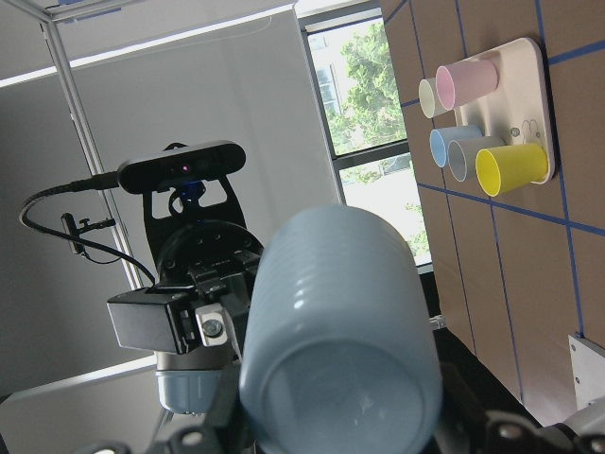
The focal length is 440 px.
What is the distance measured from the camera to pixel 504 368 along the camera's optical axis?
106.1cm

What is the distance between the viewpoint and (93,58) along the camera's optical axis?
6.151ft

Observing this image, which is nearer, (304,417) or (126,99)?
(304,417)

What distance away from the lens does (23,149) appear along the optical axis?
2.02 meters

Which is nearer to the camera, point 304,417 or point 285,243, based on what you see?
point 304,417

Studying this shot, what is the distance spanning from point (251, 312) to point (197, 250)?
15.9 centimetres

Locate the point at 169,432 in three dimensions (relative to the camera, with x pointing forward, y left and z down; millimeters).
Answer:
(109, 35, 52)

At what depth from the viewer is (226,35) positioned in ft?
6.25

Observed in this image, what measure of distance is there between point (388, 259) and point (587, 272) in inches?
25.24

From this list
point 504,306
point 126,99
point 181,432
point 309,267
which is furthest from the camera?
point 126,99

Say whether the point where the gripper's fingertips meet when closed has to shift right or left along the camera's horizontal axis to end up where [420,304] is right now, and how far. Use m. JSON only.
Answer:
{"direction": "right", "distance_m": 0.023}

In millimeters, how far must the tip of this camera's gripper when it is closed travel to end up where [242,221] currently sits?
203

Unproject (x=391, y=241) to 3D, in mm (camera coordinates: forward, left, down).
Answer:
(148, -28, 6)

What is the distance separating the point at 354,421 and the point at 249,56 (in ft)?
6.57

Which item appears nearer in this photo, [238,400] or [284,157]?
[238,400]

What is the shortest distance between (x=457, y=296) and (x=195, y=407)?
3.347 ft

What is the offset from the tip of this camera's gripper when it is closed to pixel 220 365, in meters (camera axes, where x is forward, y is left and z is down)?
(0.251, 0.093, 0.073)

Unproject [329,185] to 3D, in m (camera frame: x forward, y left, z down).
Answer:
(2.131, -0.104, -0.188)

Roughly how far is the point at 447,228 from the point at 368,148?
1.19 metres

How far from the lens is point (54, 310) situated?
88.84 inches

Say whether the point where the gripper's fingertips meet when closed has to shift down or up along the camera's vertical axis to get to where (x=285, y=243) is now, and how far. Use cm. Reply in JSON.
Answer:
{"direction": "up", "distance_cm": 5.3}

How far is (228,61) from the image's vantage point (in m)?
1.93

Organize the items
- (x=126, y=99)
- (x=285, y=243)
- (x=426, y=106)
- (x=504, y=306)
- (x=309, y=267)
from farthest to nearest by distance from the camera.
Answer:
(x=126, y=99) > (x=504, y=306) > (x=426, y=106) > (x=285, y=243) > (x=309, y=267)

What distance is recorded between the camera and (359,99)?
7.322 ft

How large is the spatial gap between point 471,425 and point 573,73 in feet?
1.94

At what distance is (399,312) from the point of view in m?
0.12

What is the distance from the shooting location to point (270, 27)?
1.91 m
